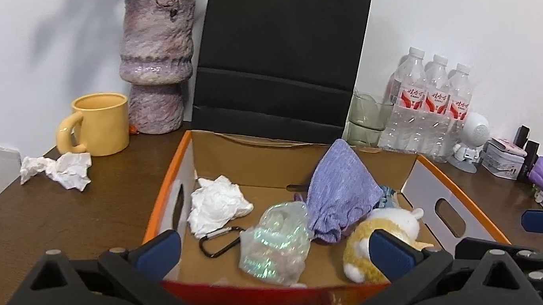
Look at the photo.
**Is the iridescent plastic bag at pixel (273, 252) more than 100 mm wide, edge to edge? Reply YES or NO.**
NO

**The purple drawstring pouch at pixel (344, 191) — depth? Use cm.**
32.2

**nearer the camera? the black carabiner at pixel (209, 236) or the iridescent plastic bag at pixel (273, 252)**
iridescent plastic bag

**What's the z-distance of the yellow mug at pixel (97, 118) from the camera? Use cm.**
37.1

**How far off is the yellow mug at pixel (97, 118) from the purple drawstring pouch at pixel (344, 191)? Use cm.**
35.0

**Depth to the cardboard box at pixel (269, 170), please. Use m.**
0.385

